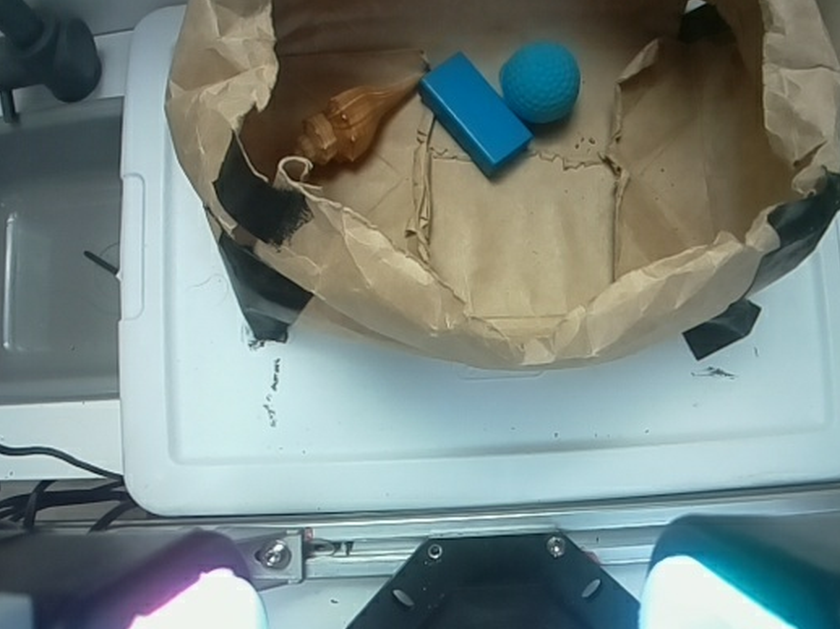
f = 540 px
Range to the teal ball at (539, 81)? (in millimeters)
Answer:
roughly 257mm
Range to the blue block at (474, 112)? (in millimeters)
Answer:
roughly 274mm
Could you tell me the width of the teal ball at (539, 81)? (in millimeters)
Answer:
roughly 40mm
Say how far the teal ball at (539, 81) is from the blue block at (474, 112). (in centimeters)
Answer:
roughly 3.6cm
